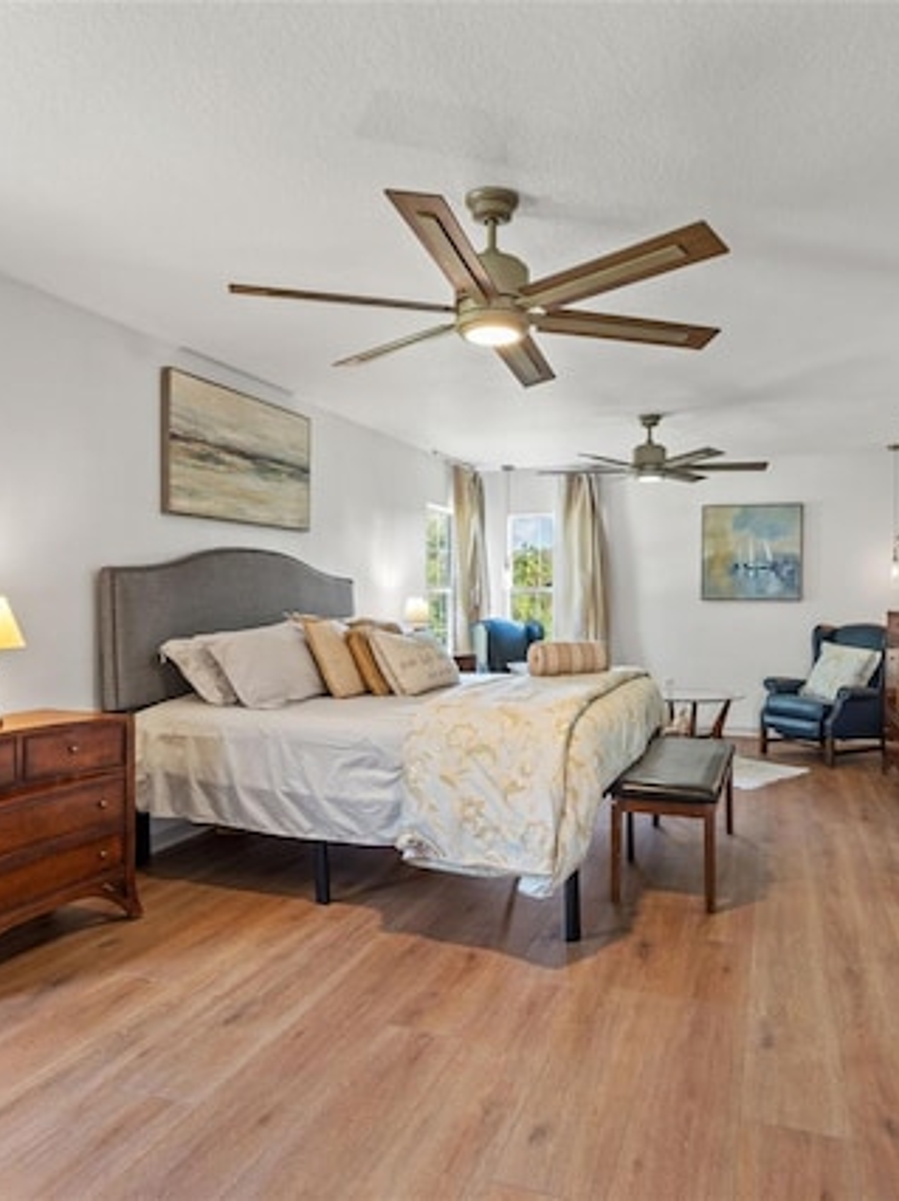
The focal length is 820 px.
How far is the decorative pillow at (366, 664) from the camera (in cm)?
405.5
